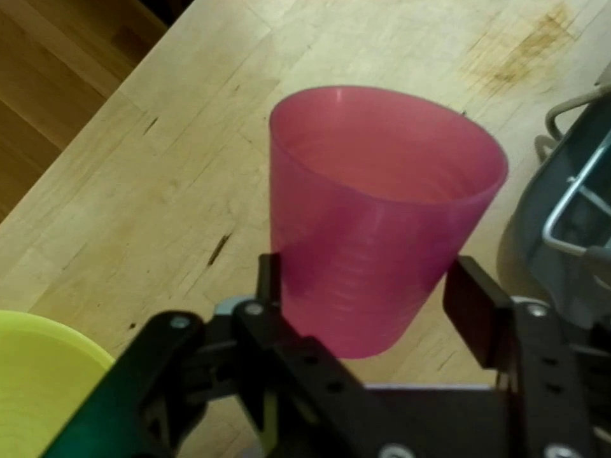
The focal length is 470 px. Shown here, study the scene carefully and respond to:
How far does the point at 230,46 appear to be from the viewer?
271mm

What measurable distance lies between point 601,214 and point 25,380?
0.325 m

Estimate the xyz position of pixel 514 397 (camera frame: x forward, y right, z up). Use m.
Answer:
(0.090, 0.039, -0.032)

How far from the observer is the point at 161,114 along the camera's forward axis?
26.8 centimetres

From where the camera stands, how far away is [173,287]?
271mm

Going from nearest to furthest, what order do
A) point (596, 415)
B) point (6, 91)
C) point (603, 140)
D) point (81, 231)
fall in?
point (596, 415), point (603, 140), point (81, 231), point (6, 91)

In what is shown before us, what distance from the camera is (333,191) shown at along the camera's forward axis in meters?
0.121

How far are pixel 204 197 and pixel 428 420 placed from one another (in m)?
0.208

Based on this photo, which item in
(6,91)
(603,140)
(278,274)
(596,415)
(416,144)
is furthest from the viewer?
(6,91)

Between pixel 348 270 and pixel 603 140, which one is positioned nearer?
pixel 348 270

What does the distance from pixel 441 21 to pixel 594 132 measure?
105 millimetres

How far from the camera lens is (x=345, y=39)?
0.277 metres

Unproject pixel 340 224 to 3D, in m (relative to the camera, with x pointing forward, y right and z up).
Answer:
(0.127, 0.009, 0.001)

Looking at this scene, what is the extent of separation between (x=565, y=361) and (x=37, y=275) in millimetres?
266

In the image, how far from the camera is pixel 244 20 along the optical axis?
0.271 meters

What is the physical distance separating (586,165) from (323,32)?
15.7 cm

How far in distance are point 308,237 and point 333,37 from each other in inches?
7.16

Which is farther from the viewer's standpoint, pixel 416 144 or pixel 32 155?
pixel 32 155

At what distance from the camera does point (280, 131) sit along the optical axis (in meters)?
0.150

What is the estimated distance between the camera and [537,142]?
0.289m

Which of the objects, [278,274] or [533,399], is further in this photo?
[278,274]

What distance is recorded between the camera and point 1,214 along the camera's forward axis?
1141 millimetres

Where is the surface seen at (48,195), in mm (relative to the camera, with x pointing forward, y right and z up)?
(263, -150, 19)
